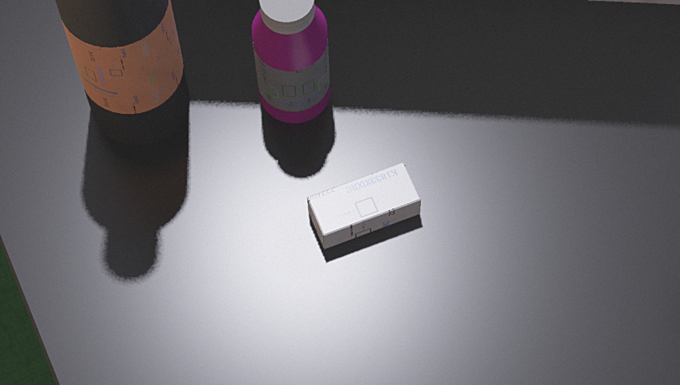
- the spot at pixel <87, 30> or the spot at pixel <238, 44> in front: the spot at pixel <87, 30>
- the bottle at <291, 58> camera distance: 917 mm
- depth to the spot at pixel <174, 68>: 933 mm
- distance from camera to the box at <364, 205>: 938 mm
